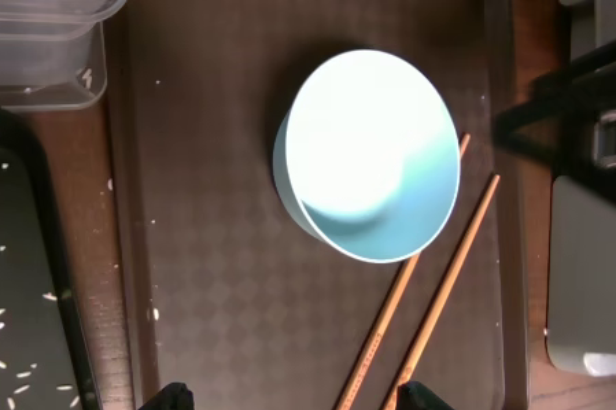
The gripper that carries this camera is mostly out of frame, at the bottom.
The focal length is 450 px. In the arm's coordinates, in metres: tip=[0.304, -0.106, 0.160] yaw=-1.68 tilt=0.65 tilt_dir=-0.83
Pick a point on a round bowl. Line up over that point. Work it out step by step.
Round bowl: at (366, 155)
Where the gripper would land: (152, 312)
Gap right in the image ≈ 0.138 m
Gap up in the image ≈ 0.100 m
Image right, in the arm's axes = (cos(yaw), sin(yaw)) = (cos(-1.68), sin(-1.68)) = (-0.109, -0.994)
Image up, in the arm's axes = (-sin(yaw), cos(yaw)) = (0.994, -0.109)
Move = gap right × image right + gap up × image up = 0.138 × (-0.109, -0.994) + 0.100 × (0.994, -0.109) = (0.084, -0.148) m
New position = tip + move = (0.304, -0.106) + (0.084, -0.148) = (0.388, -0.254) m
Distance to move = √(0.084² + (-0.148)²) = 0.170 m
Already lined up (within 0.02 m)? 0.170 ≥ 0.02, so no
